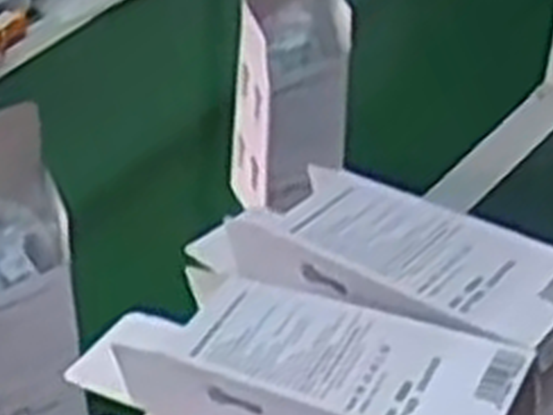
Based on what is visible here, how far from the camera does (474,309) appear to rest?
0.671m

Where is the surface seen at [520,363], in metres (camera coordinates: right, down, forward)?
(0.108, 0.070, 0.640)

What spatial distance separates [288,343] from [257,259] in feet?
0.306

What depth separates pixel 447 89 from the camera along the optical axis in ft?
4.378

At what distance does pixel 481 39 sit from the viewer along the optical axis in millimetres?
1299

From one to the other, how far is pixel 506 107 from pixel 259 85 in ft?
0.884

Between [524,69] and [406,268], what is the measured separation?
0.521 meters

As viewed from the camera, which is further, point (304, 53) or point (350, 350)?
point (304, 53)

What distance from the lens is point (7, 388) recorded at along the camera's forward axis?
2.984 feet

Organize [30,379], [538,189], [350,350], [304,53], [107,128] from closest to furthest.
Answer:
[350,350], [30,379], [304,53], [538,189], [107,128]

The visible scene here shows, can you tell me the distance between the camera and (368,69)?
1616mm

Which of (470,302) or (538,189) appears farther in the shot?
(538,189)

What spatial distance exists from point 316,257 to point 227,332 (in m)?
0.074

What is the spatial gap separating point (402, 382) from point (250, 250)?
14.0 cm

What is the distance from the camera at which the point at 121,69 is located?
52.04 inches

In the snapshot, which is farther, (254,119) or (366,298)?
(254,119)

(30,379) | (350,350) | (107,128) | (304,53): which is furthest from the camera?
(107,128)

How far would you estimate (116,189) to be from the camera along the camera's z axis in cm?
136.7

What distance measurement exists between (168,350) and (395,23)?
1.025m

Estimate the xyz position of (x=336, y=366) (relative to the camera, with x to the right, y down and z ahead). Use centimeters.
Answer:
(2.7, 7.2, 65.0)

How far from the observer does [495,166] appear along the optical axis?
1.190m

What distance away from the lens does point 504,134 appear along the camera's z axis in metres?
1.182

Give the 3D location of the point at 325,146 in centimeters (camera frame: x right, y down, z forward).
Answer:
(3.5, -4.5, 104.4)
